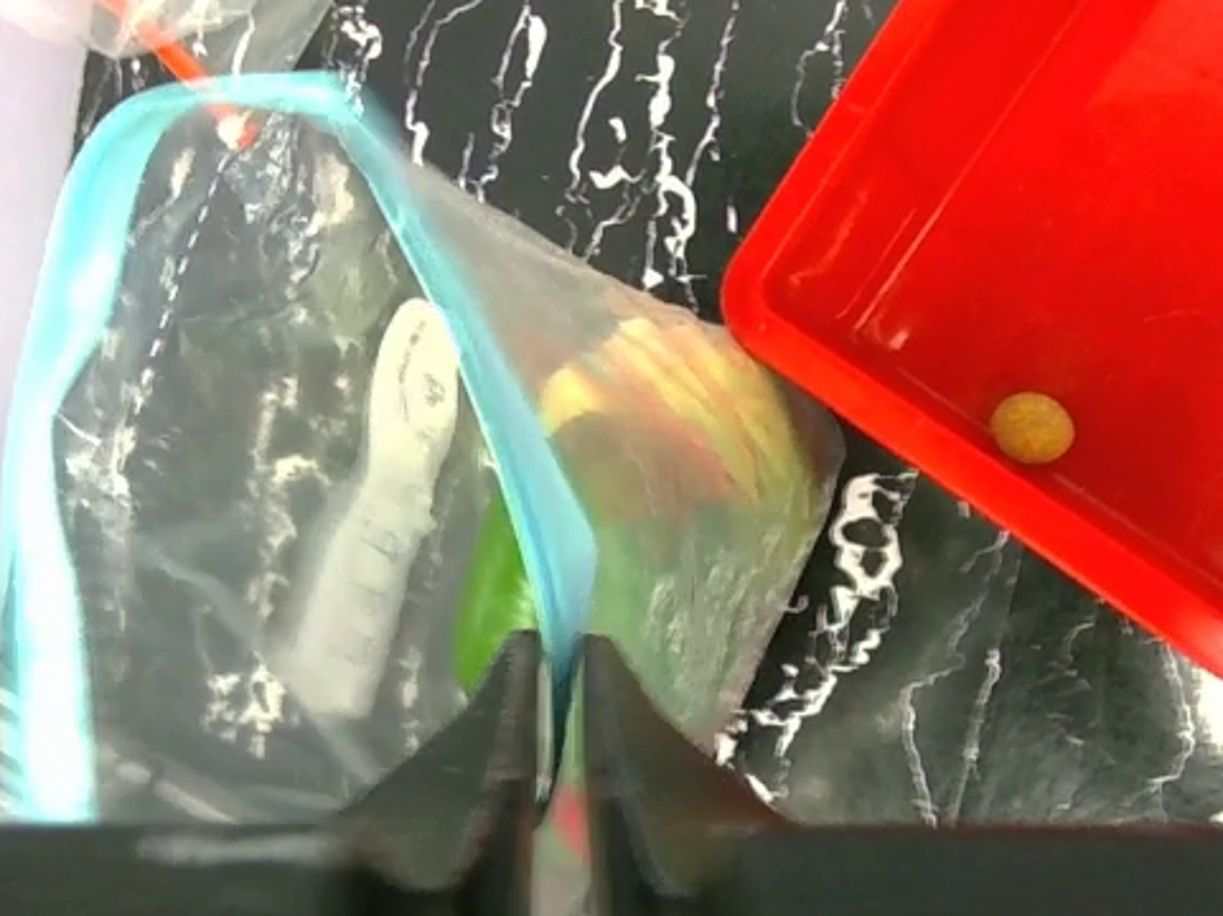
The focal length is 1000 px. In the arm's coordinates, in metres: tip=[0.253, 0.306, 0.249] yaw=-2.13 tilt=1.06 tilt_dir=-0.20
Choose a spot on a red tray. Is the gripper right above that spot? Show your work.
Red tray: at (1122, 136)
Where the gripper would land: (932, 632)
Error right in the image ≈ 0.068 m
Error up in the image ≈ 0.157 m
Image right, in the arm's axes = (cos(yaw), sin(yaw)) = (cos(-2.13), sin(-2.13)) = (-0.531, -0.848)
Image up, in the arm's axes = (-sin(yaw), cos(yaw)) = (0.848, -0.531)
Move = error right · image right + error up · image up = 0.068 · (-0.531, -0.848) + 0.157 · (0.848, -0.531) = (0.097, -0.141) m
New position = tip + move = (0.253, 0.306) + (0.097, -0.141) = (0.350, 0.165) m
Distance to move = √(0.097² + (-0.141)²) = 0.171 m
Lined up (within 0.02 m)? 0.171 ≥ 0.02, so no
